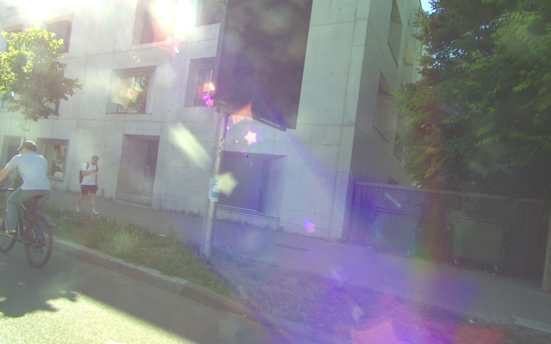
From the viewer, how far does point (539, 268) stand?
8.71 m

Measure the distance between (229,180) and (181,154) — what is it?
2.58 meters

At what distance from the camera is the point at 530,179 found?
10136mm

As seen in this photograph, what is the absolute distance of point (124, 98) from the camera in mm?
18639

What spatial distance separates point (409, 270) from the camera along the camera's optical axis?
7612mm

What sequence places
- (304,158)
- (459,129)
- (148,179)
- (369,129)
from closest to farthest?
(459,129)
(304,158)
(369,129)
(148,179)

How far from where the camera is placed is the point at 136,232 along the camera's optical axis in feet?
24.0

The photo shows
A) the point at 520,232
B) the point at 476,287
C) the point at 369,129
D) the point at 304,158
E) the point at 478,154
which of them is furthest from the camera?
the point at 369,129

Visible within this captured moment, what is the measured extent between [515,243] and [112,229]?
10.1 meters

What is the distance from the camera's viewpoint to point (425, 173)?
8.76 meters

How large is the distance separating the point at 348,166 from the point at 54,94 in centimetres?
883

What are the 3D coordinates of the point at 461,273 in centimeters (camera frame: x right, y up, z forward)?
(431, -228, 796)

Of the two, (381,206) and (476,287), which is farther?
(381,206)

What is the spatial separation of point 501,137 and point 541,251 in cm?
414

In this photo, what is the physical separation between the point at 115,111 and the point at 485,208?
16182 millimetres

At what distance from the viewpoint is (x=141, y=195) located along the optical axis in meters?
16.2

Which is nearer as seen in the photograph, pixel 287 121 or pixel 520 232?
pixel 287 121

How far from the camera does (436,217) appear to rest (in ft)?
32.9

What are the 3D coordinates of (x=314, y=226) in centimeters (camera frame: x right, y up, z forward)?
(126, -172, 1103)

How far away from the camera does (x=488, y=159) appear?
8.59 m

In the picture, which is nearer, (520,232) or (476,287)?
(476,287)

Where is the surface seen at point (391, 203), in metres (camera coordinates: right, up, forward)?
(3.32, -0.87, 9.78)

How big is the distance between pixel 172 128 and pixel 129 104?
6139 millimetres
